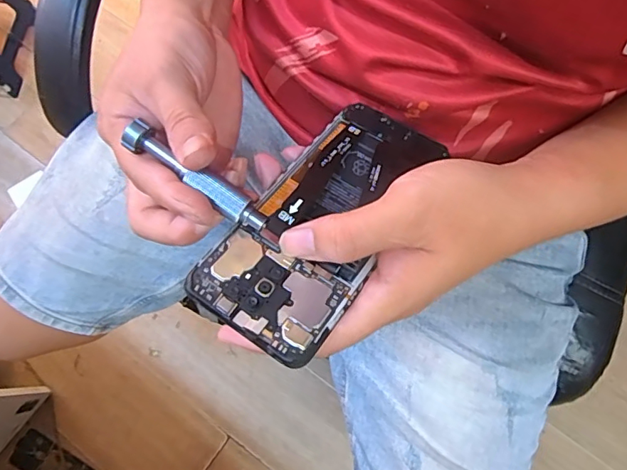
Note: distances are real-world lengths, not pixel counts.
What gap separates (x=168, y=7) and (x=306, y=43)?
0.088 meters

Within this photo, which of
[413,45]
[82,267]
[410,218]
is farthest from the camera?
[82,267]

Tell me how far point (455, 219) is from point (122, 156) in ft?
0.579

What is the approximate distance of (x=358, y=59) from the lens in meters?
0.300

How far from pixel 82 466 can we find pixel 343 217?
93.9cm

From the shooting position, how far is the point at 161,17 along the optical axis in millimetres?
289

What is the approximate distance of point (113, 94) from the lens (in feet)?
0.900

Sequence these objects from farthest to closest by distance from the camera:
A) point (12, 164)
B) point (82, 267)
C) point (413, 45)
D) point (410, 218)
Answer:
1. point (12, 164)
2. point (82, 267)
3. point (413, 45)
4. point (410, 218)

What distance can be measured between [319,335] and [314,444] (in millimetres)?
781

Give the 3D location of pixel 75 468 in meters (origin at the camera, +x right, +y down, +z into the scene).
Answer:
(-0.445, 0.438, 0.923)

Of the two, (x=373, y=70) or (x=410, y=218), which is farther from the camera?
(x=373, y=70)

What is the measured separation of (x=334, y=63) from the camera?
31.4 cm

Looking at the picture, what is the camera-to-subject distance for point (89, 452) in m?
0.936

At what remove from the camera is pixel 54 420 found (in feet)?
3.123

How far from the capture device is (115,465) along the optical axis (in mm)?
932

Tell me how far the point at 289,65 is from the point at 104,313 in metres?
0.307

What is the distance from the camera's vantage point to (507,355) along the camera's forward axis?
398 millimetres

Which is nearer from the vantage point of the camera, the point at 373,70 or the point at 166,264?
the point at 373,70

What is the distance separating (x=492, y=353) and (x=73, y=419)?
86.3 centimetres

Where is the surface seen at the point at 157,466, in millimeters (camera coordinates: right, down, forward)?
(-295, 438, 933)

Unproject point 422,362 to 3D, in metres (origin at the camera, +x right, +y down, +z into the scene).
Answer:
(0.091, 0.106, 0.410)

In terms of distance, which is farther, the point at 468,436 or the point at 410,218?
the point at 468,436

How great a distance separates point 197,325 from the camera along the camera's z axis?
0.989 metres
